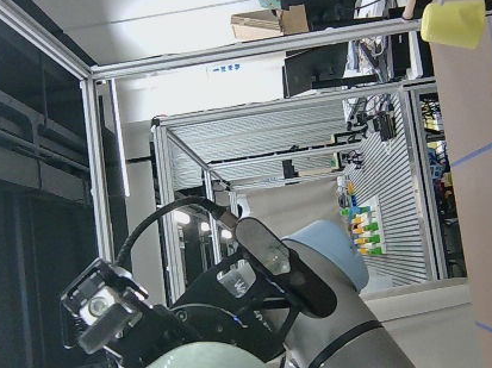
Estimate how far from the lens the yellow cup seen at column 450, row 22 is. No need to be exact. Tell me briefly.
The yellow cup seen at column 450, row 22 sits about 85 cm away.
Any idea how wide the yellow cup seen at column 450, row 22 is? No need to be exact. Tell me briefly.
Maybe 9 cm.
